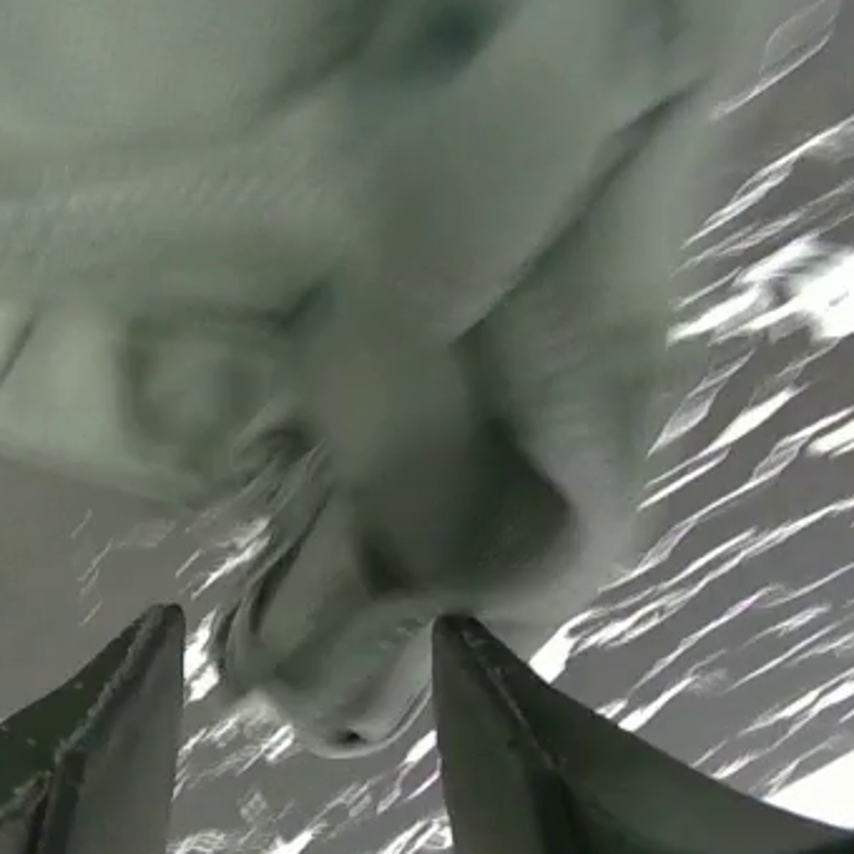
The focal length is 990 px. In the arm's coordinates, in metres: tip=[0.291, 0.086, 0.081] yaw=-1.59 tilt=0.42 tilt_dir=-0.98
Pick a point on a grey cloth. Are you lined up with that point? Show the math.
Grey cloth: pixel (197, 179)
Going straight down, the gripper lands at: (189, 404)
Offset right in the picture ≈ -0.002 m
Offset up in the picture ≈ 0.056 m
Picture right, in the arm's axes = (cos(yaw), sin(yaw)) = (cos(-1.59), sin(-1.59)) = (-0.019, -1.000)
Picture up, in the arm's axes = (-sin(yaw), cos(yaw)) = (1.000, -0.019)
Move = offset right × picture right + offset up × picture up = -0.002 × (-0.019, -1.000) + 0.056 × (1.000, -0.019) = (0.056, 0.001) m
New position = tip + move = (0.291, 0.086) + (0.056, 0.001) = (0.347, 0.087) m
Length of the move = √(0.056² + 0.001²) = 0.056 m
Lined up (within 0.02 m)? 0.056 ≥ 0.02, so no
